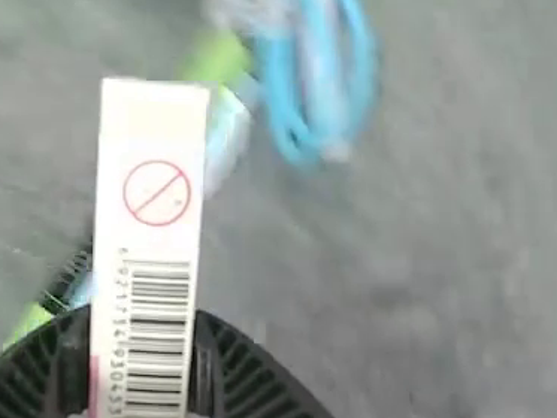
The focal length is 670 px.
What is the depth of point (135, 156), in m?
0.112
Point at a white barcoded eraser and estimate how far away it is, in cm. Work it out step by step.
Position in the image: (142, 269)
Opposite edges: (92, 264), (197, 269)
Apparent size = √((197 − 92)² + (269 − 264)²) = 105 px
True size ≈ 1.8 cm
Depth = focal length × true size / apparent size = 670 × 1.8 / 105 = 11.5 cm
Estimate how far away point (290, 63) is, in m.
0.248
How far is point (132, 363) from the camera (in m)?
0.119
